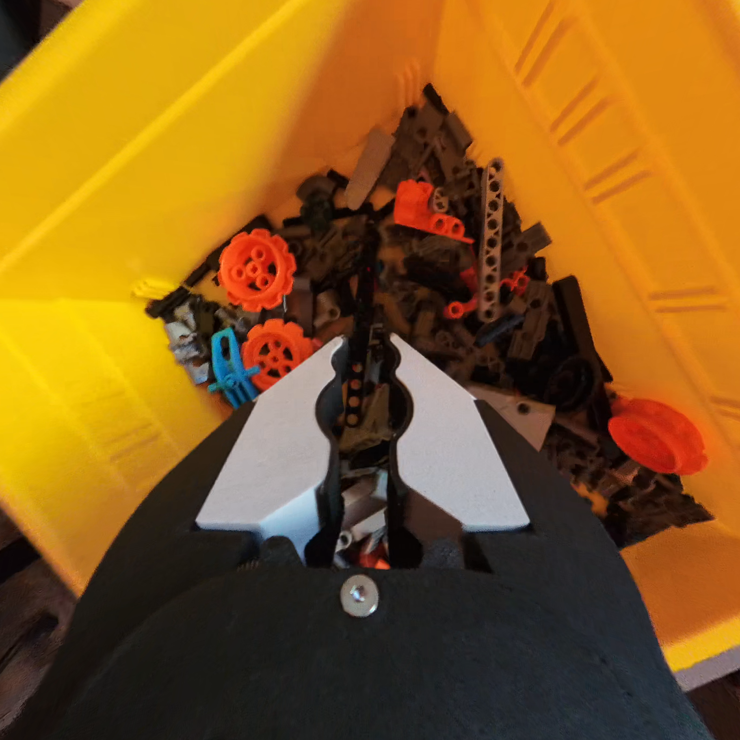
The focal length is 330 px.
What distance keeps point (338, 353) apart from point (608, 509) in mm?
178

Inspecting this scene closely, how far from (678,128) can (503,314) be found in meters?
0.084

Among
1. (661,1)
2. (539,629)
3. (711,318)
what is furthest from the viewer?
(711,318)

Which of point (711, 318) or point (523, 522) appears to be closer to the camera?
point (523, 522)

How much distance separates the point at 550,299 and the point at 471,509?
0.131 m

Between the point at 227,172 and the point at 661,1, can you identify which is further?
the point at 227,172

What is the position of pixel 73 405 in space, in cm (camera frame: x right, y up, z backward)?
(-10.9, -1.3, -12.0)

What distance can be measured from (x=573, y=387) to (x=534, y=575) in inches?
4.81

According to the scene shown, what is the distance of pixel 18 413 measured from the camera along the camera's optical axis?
10.5 cm

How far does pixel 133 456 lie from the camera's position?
0.421ft

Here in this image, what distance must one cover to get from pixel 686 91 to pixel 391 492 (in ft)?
0.383

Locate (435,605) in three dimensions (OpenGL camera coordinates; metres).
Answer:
(0.010, -0.035, -0.049)

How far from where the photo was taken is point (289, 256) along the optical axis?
160 millimetres

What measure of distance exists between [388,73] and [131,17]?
9.4cm

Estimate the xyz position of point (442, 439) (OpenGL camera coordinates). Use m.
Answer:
(0.018, -0.017, -0.083)

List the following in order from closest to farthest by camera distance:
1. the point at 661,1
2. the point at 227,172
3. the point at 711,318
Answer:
the point at 661,1 < the point at 711,318 < the point at 227,172

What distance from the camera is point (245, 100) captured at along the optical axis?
0.106 meters

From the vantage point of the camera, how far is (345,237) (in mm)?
167

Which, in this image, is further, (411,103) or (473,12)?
(411,103)

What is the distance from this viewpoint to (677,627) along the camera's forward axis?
0.148 metres

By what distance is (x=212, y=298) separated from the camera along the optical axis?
0.181 meters

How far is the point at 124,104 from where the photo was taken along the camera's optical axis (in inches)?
3.45

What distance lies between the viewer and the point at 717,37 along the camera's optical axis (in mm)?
67
